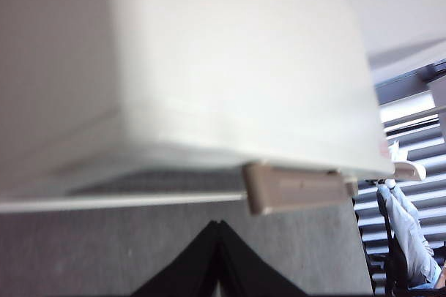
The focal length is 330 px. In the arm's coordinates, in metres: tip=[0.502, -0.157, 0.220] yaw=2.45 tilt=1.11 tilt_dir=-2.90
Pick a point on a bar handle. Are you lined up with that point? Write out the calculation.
Bar handle: pixel (296, 193)
Going straight down, the gripper lands at: (9, 284)
Gap right in the image ≈ 0.073 m
Gap up in the image ≈ 0.042 m
Image right, in the arm's axes = (cos(yaw), sin(yaw)) = (cos(2.45), sin(2.45)) = (-0.770, 0.638)
Image up, in the arm's axes = (-sin(yaw), cos(yaw)) = (-0.638, -0.770)
Move = gap right · image right + gap up · image up = 0.073 · (-0.770, 0.638) + 0.042 · (-0.638, -0.770) = (-0.083, 0.014) m
Goal = tip + move = (0.502, -0.157) + (-0.083, 0.014) = (0.419, -0.143) m
Length of the move = √((-0.083)² + 0.014²) = 0.084 m
Lined up (within 0.02 m)? 0.084 ≥ 0.02, so no
